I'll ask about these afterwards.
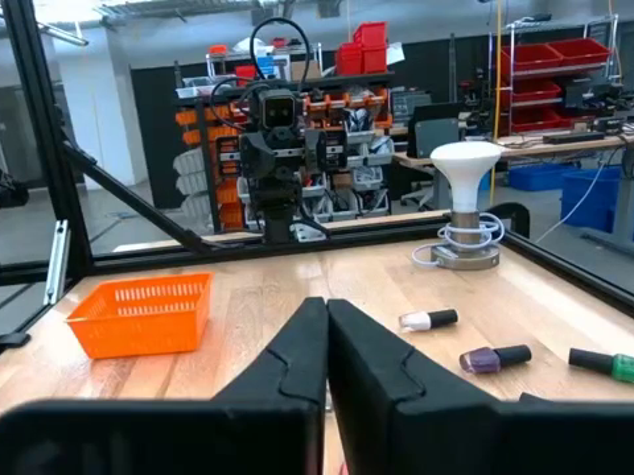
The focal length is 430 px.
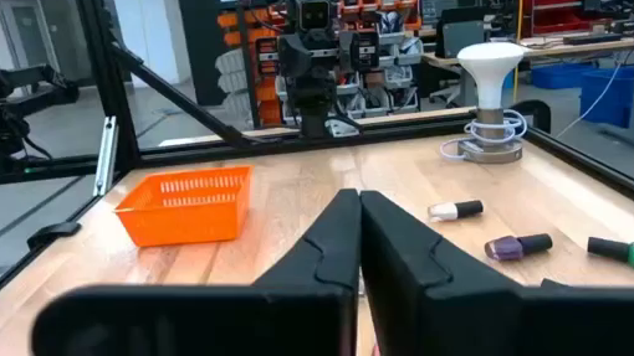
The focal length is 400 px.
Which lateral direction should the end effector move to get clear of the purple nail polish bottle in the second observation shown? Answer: left
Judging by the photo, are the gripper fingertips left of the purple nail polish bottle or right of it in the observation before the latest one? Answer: left
